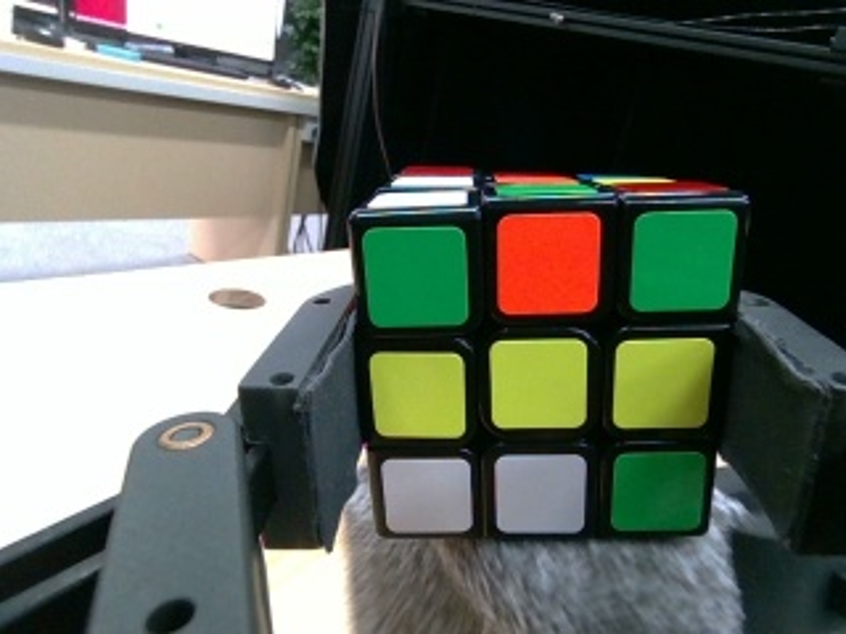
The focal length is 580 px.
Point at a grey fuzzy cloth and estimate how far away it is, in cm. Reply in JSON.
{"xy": [556, 574], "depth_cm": 10.5}
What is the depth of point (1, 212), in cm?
130.2
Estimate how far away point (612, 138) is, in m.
1.233
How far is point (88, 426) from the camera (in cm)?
31.1
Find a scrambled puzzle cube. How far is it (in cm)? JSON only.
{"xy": [548, 286], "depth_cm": 8.9}
